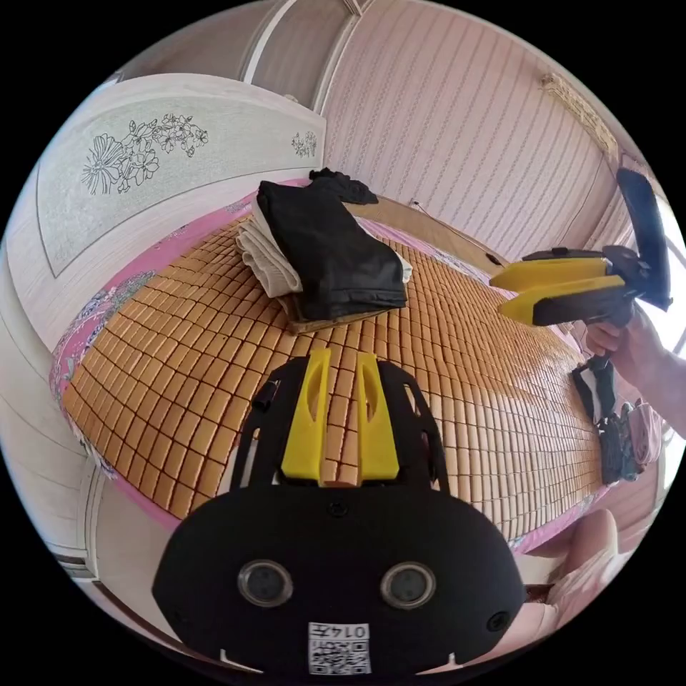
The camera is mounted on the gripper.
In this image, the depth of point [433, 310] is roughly 0.481 m.
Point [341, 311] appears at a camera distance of 0.302 m.
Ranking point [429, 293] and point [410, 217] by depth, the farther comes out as point [410, 217].
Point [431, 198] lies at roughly 1.303 m from the camera.
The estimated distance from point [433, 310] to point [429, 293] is 0.079 m.
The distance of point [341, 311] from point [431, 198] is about 1.738 m.
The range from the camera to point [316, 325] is 0.332 m.
